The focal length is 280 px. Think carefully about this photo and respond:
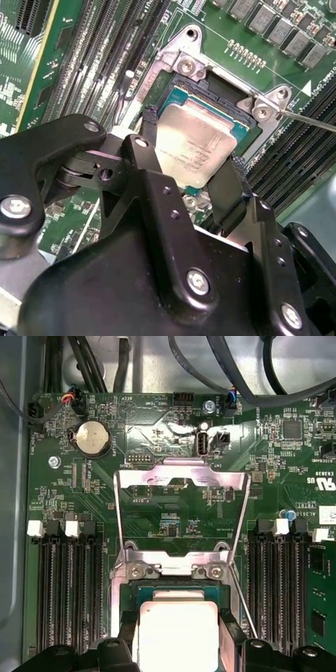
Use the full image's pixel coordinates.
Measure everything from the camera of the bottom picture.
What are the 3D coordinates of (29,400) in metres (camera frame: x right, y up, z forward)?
(-0.085, 0.064, 0.169)

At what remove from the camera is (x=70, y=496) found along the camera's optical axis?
0.17m

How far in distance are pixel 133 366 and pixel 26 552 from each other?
0.457 feet

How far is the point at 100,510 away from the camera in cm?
16.7

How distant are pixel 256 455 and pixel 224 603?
3.58 inches

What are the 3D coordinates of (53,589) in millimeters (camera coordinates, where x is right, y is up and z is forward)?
(-67, -51, 161)

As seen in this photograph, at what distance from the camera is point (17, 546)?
0.518ft

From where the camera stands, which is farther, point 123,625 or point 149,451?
point 149,451

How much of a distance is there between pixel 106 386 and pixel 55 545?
0.11 m

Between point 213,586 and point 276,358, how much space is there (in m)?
0.16

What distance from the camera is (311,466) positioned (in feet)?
0.57

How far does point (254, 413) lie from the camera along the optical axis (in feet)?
0.57

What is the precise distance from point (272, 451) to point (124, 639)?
0.14 m

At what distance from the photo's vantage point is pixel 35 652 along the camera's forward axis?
15.9 centimetres

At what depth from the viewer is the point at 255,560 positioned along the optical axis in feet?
0.54

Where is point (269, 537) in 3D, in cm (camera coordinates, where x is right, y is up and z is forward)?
(5.8, -1.9, 16.0)

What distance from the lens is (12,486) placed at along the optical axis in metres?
0.16

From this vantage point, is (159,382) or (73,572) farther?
(159,382)

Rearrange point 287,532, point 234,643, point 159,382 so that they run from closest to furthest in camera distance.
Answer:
point 234,643, point 287,532, point 159,382

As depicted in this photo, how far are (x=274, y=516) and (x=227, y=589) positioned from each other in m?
0.05

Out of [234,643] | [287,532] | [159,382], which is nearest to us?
[234,643]

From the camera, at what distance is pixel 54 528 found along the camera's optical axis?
14.9 cm
